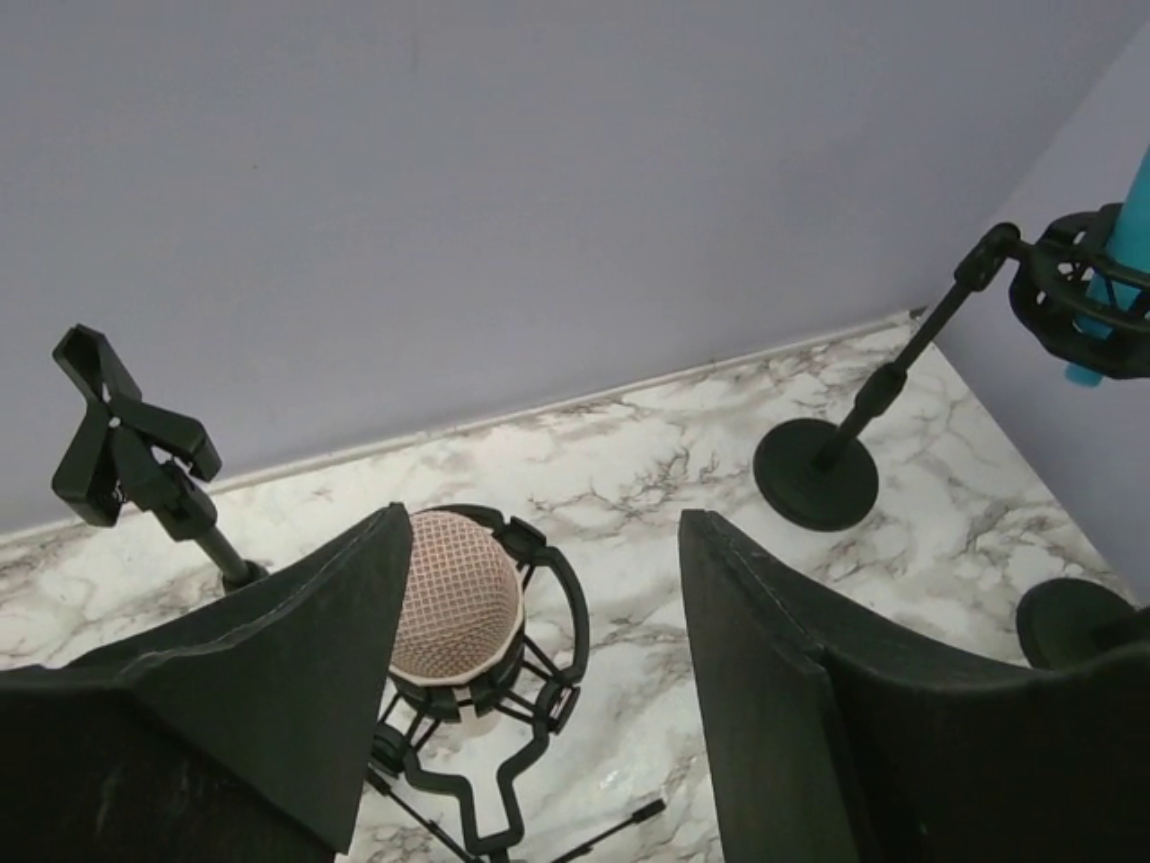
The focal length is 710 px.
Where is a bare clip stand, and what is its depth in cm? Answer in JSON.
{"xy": [133, 450], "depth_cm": 25.3}
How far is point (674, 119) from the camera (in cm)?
44.3
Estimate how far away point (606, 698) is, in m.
0.505
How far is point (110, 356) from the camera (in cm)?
26.7
